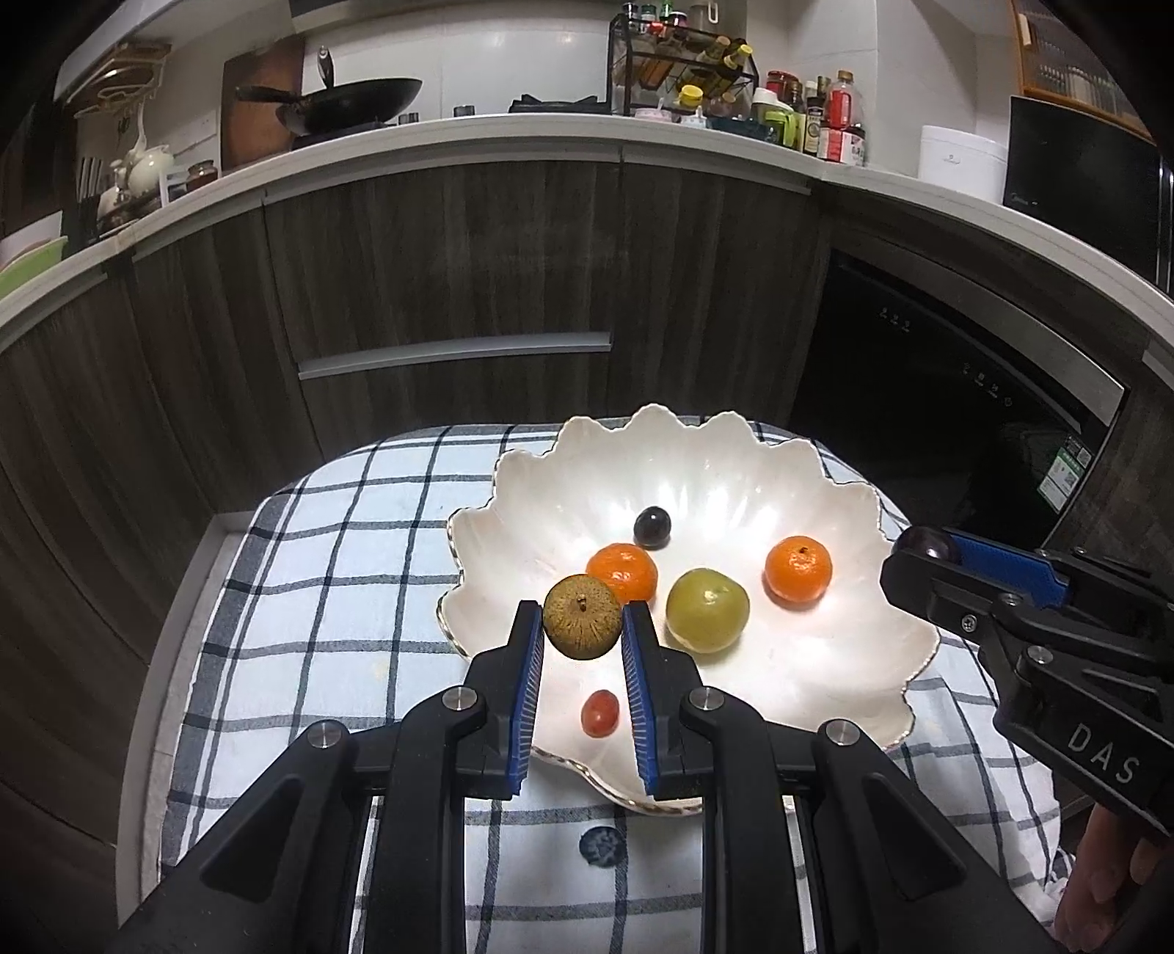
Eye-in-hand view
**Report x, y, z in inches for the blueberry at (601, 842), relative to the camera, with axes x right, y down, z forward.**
[0.4, 6.2, 6.4]

